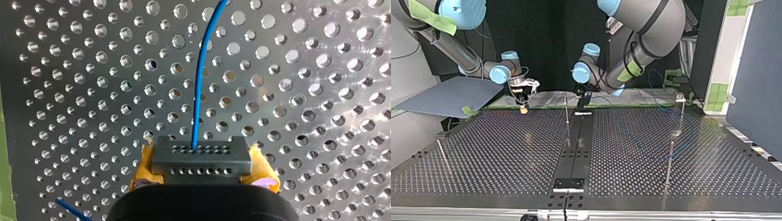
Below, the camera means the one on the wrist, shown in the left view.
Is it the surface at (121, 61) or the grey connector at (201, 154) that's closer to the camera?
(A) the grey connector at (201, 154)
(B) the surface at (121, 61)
(A)
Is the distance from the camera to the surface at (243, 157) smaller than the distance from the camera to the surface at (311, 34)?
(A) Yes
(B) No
(A)
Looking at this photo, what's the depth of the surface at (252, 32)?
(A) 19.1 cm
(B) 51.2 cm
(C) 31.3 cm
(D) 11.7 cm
(A)
